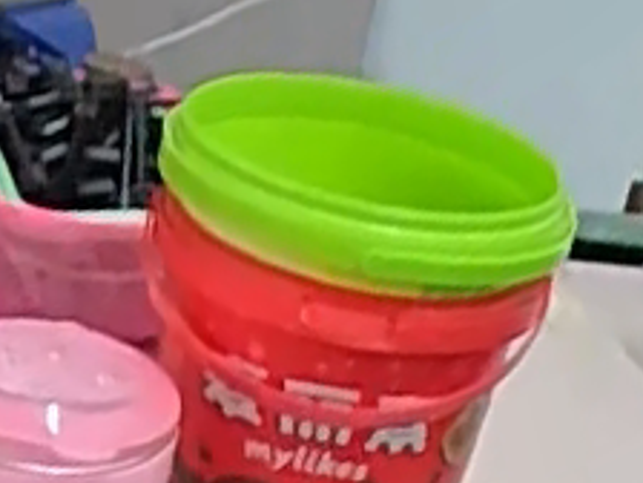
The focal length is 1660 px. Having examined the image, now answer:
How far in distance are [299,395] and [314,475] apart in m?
0.029

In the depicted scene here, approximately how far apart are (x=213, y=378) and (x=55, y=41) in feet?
1.400

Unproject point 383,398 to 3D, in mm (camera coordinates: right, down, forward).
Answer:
(19, 49, 517)

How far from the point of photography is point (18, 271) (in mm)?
667

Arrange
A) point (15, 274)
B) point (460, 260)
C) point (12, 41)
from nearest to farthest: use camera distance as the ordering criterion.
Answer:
point (460, 260), point (15, 274), point (12, 41)

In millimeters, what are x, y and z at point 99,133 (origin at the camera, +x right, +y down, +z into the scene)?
(-95, -46, 711)

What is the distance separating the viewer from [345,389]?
515 mm

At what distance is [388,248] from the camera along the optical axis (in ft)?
1.600

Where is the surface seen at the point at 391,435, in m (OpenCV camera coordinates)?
(0.022, 0.062, 0.526)

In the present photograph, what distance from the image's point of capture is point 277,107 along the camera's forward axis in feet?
1.935

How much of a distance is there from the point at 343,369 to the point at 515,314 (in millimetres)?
59

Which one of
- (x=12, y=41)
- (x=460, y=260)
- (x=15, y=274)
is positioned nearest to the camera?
(x=460, y=260)

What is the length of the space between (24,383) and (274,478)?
0.104m

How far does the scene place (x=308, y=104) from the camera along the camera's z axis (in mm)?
598

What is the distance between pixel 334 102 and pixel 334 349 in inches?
5.03

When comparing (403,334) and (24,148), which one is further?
(24,148)

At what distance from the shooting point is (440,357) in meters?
0.517

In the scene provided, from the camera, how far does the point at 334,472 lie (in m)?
0.529

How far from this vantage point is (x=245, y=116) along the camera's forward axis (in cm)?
58.6

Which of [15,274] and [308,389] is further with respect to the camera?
[15,274]

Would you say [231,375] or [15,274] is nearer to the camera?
[231,375]

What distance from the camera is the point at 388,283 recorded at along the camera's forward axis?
49.4 cm
